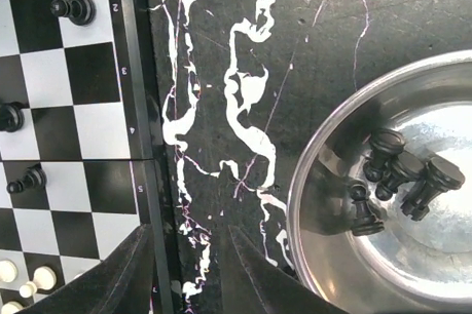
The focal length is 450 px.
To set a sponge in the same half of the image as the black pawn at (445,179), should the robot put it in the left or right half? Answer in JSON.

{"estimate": "right"}

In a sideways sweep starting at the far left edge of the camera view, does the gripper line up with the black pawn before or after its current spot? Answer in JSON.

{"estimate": "after"}

